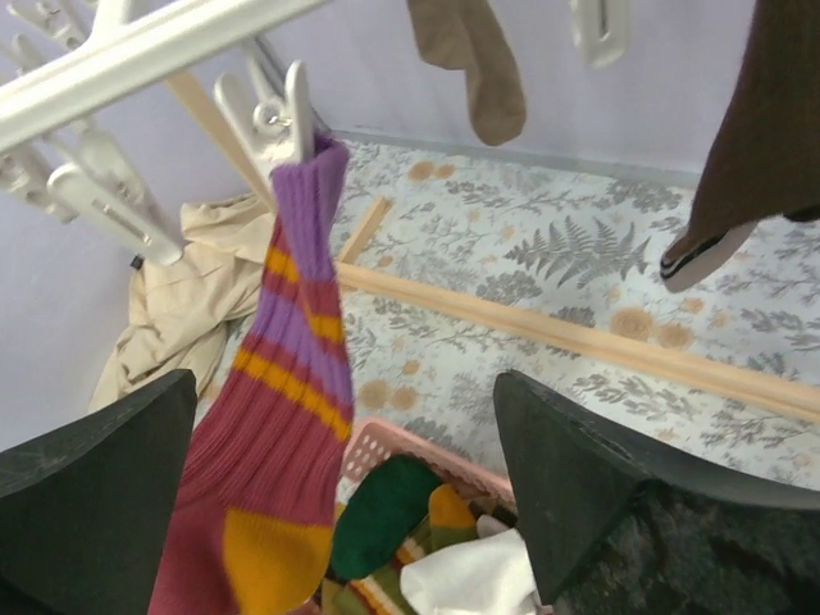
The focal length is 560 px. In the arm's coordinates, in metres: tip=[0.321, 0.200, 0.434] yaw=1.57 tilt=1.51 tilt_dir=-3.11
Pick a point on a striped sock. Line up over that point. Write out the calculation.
Striped sock: pixel (245, 557)
Where the gripper would land: (584, 603)
Gap right in the image ≈ -0.096 m
Gap up in the image ≈ -0.018 m (measured parallel to the ground, though from here the point appears above the landing spot)
Image right, in the arm's axes = (cos(yaw), sin(yaw)) = (cos(1.57), sin(1.57)) = (0.001, 1.000)
Image up, in the arm's axes = (-sin(yaw), cos(yaw)) = (-1.000, 0.001)
Move = gap right · image right + gap up · image up = -0.096 · (0.001, 1.000) + (-0.018) · (-1.000, 0.001) = (0.018, -0.096) m
New position = tip + move = (0.321, 0.200) + (0.018, -0.096) = (0.339, 0.104) m
Length of the move = √(0.018² + (-0.096)²) = 0.098 m
Lined up to begin with (within 0.02 m)? 0.098 ≥ 0.02, so no
